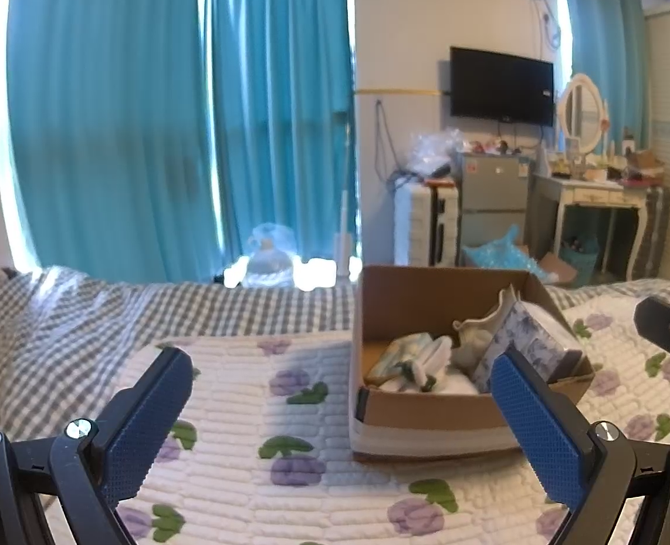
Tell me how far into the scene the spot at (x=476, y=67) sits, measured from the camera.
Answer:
It's 1.761 m away.
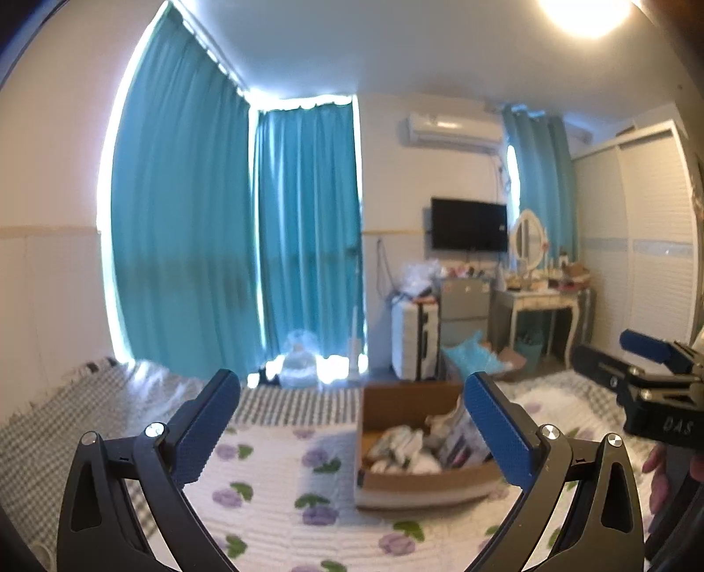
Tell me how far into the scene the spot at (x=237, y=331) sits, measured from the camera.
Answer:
It's 1.848 m away.
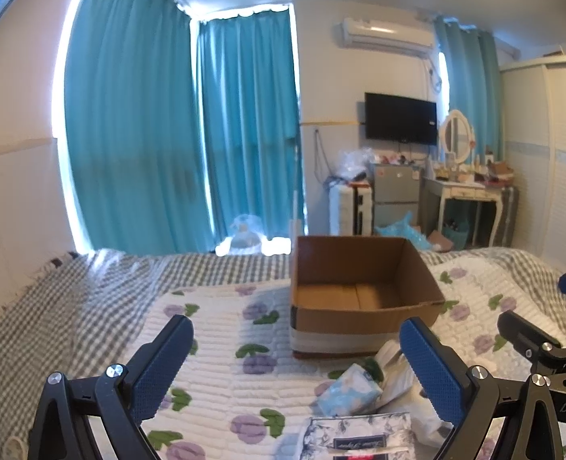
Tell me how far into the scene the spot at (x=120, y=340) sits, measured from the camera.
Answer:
It's 0.331 m away.
